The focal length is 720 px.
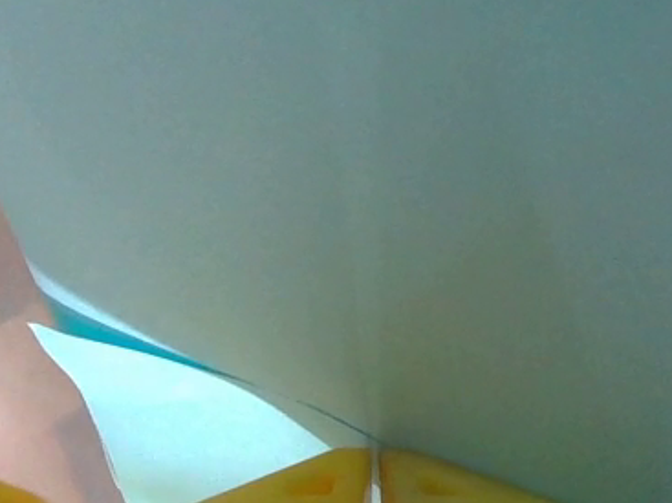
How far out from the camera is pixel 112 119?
0.108 metres

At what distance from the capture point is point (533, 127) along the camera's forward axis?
0.213 feet

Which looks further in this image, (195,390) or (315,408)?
(195,390)

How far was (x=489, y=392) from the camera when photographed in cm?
8.1

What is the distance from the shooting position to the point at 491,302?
7.6 cm

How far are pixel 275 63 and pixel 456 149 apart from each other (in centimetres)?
2.4

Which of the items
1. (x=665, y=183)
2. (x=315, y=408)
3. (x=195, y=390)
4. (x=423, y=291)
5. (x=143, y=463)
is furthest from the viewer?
(x=143, y=463)

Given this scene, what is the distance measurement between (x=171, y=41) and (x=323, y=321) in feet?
0.134

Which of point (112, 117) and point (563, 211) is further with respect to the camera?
point (112, 117)

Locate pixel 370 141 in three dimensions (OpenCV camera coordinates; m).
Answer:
(0.004, -0.012, 0.077)

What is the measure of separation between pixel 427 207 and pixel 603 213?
0.062ft

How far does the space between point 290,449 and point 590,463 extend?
0.171ft

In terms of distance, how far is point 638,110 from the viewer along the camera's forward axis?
5.9 centimetres

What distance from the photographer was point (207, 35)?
0.086m

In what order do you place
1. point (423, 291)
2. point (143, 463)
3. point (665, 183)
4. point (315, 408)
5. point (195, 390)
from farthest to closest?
point (143, 463) > point (195, 390) > point (315, 408) > point (423, 291) > point (665, 183)

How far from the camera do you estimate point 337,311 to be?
9.3cm

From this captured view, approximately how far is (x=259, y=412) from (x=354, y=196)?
0.159 ft

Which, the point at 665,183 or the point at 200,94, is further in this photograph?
the point at 200,94

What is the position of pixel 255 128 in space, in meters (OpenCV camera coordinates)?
(-0.010, -0.015, 0.088)

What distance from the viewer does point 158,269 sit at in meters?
0.118

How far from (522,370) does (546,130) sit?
0.027m

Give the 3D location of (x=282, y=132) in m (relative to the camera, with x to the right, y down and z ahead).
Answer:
(-0.006, -0.014, 0.085)

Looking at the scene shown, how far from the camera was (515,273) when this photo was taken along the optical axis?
0.073 m
